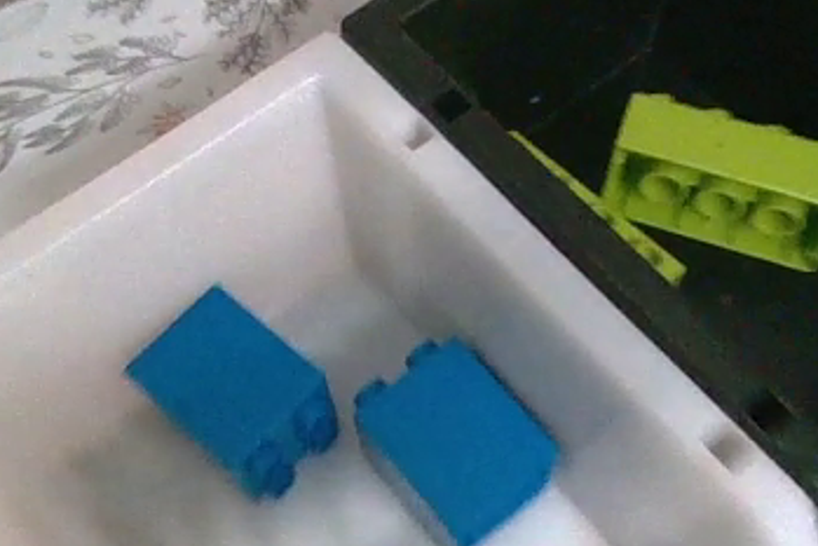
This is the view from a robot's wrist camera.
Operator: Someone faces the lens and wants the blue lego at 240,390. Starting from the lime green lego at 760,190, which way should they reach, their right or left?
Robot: right
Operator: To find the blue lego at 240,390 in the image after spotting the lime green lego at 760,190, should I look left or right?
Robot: left
